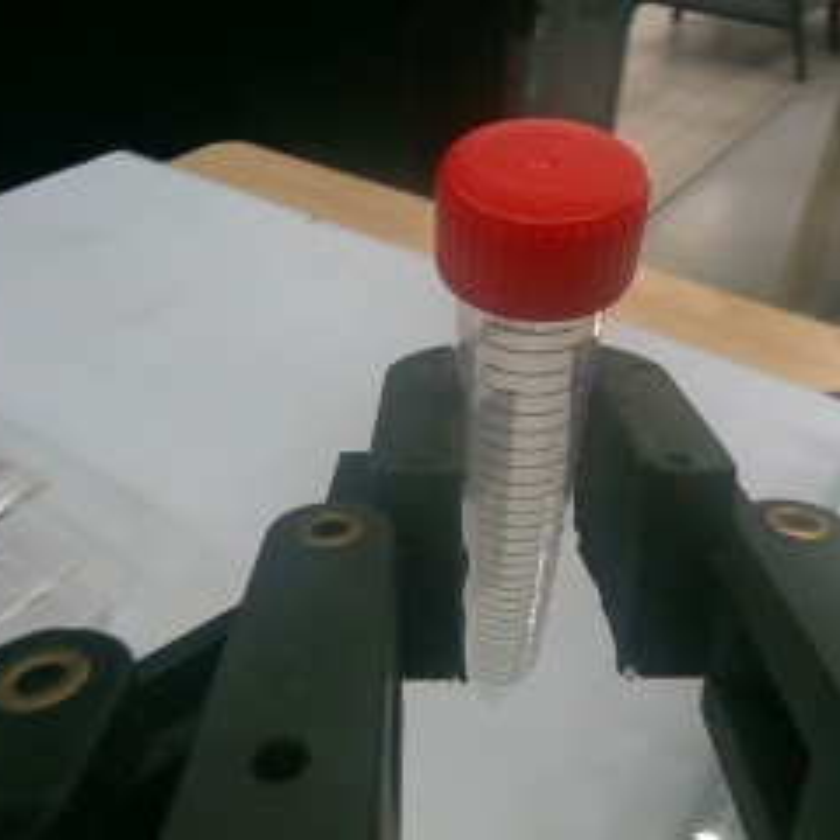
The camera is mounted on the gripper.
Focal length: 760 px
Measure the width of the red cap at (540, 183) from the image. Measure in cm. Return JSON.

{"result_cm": 1.9}

